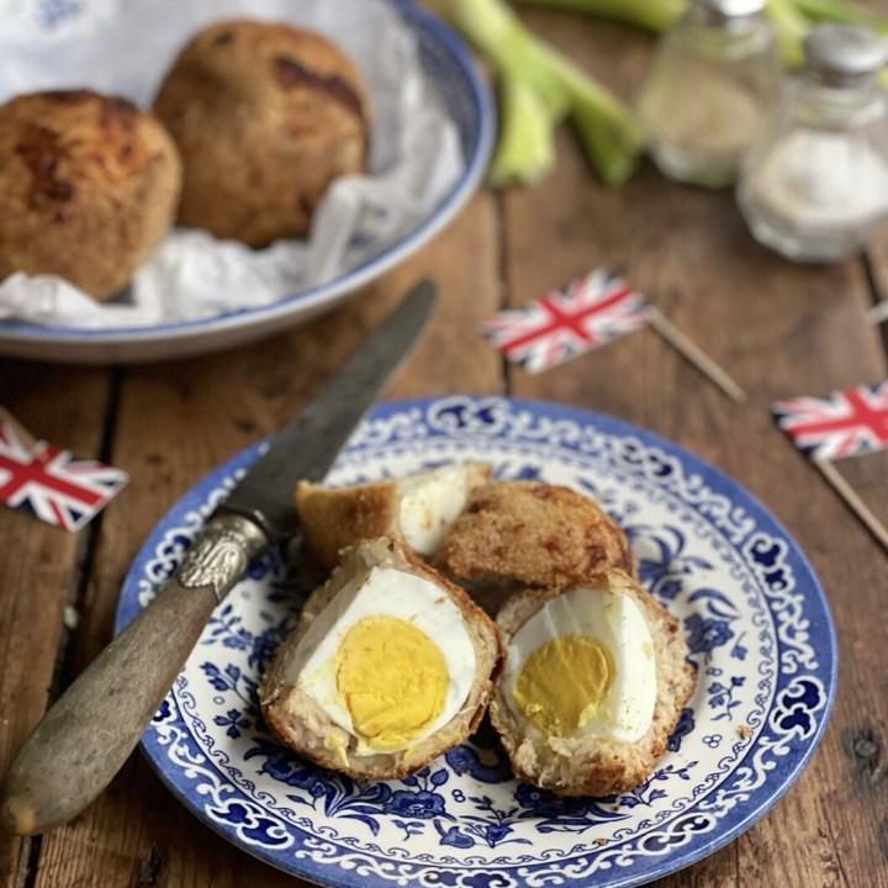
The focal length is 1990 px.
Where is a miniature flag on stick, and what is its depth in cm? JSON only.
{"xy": [590, 326], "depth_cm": 65.4}
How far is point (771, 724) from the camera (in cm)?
47.6
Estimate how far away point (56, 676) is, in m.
0.515
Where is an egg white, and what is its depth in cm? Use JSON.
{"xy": [389, 603], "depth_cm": 47.2}
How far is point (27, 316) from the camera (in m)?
0.571
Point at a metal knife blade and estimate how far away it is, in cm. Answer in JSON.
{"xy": [327, 421], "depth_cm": 55.9}
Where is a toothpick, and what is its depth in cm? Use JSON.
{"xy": [694, 355], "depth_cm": 64.1}
